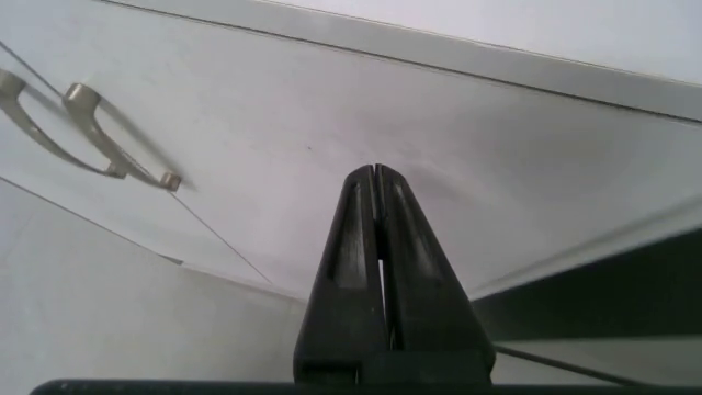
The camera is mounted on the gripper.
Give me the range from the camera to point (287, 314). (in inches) About 35.0 in
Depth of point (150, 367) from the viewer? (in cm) About 79.1 cm
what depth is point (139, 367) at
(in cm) About 77.6 cm
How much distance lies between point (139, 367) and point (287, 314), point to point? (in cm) About 33.5 cm
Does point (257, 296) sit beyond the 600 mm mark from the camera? Yes
